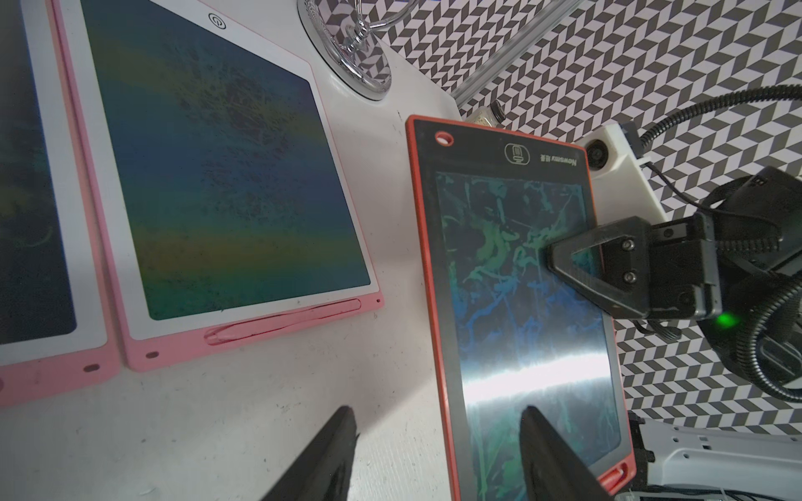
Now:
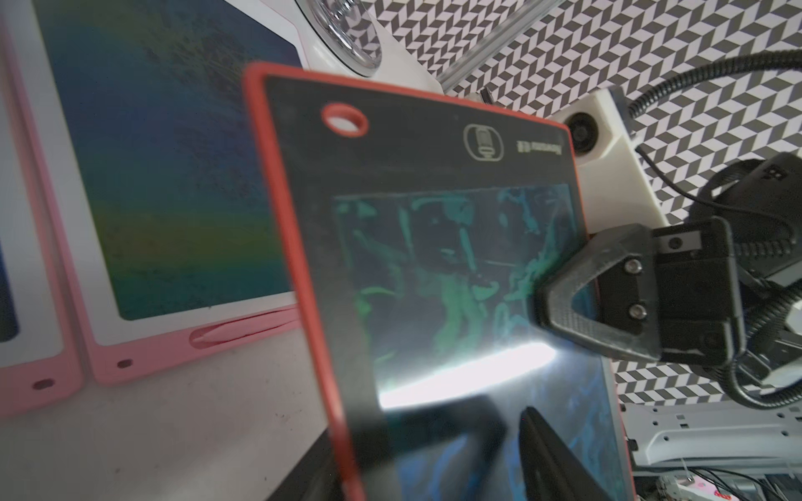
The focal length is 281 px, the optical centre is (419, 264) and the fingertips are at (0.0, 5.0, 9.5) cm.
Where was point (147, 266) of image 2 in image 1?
[172, 276]
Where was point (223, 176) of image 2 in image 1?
[238, 199]
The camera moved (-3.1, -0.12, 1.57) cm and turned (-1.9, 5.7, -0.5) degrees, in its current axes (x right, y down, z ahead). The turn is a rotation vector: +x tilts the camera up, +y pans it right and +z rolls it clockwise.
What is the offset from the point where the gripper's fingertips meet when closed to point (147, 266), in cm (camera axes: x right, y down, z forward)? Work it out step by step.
Match in image 1: (172, 276)
Lens distortion: small
Without the rotation = (172, 276) rotated by (1.9, -5.7, 0.5) degrees = (118, 265)
Shift in x = 118 - 147 = -29 px
Pixels from centre = 118 - 419 = -301 px
Depth = (focal length * move right - pixels from centre * move ahead) / shift = (281 * (-3.1) - (-301) * 1.57) / (-29) = (-871.1 - (-472.57)) / (-29) = -398.53 / (-29) = 13.7 cm
Right of the camera = (x - centre x) * depth / focal length = (147 - 419) * 13.7 / 281 = -13.3 cm
Down from the camera = (y - centre y) * depth / focal length = (266 - 264) * 13.7 / 281 = 0.1 cm
From the fingertips = (right, down, depth) - fingertips = (-13.3, 0.1, 13.7) - (0.0, 5.0, 9.5) = (-13.3, -4.9, 4.2) cm
Between the fingers? no
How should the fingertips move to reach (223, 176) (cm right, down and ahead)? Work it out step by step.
Match in image 1: (238, 199)
Lens distortion: small
Without the rotation = (238, 199) rotated by (1.9, -5.7, 0.5) degrees = (194, 182)
Shift in x = 194 - 223 = -29 px
Pixels from centre = 194 - 419 = -225 px
Depth = (focal length * move right - pixels from centre * move ahead) / shift = (281 * (-3.1) - (-225) * 1.57) / (-29) = (-871.1 - (-353.25)) / (-29) = -517.85 / (-29) = 17.9 cm
Right of the camera ~ -12.6 cm
Down from the camera ~ -5.3 cm
From the fingertips = (right, down, depth) - fingertips = (-12.6, -5.3, 17.9) - (0.0, 5.0, 9.5) = (-12.6, -10.3, 8.4) cm
Between the fingers? no
